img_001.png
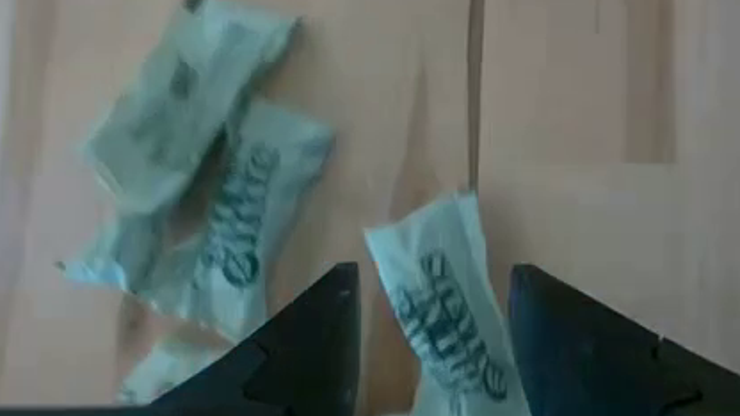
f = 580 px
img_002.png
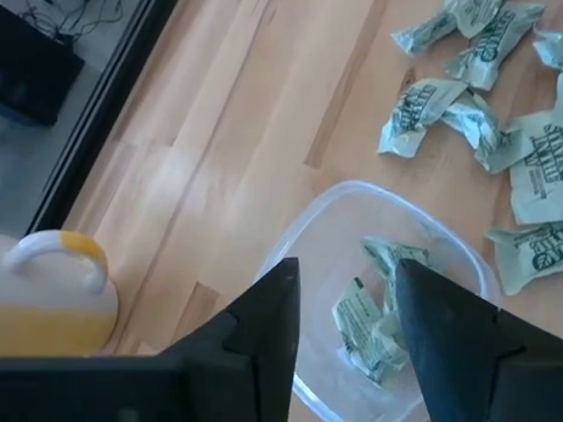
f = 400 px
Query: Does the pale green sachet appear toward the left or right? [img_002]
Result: right
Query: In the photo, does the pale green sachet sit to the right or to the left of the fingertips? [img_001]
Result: left
